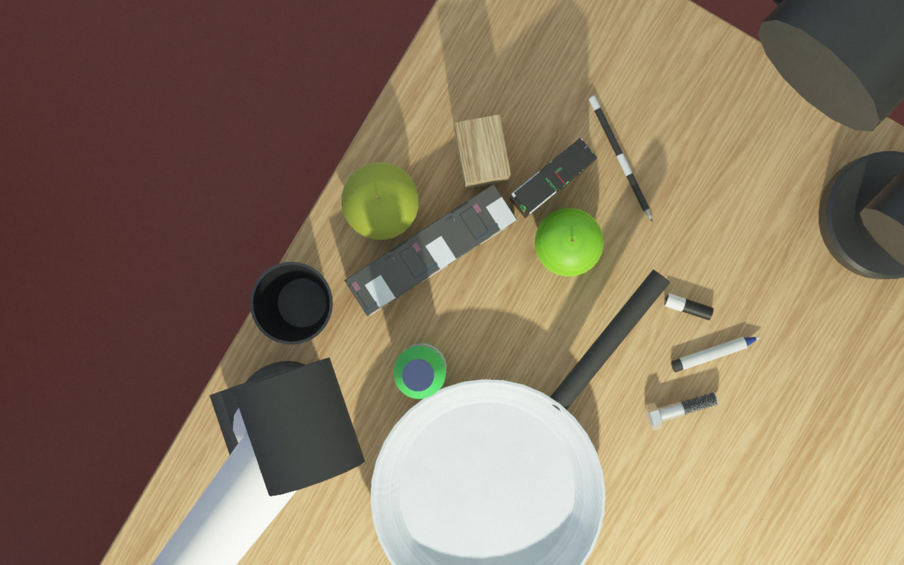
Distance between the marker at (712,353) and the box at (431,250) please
31 centimeters.
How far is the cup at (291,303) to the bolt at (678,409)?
42 centimeters.
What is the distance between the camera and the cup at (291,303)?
125 centimeters.
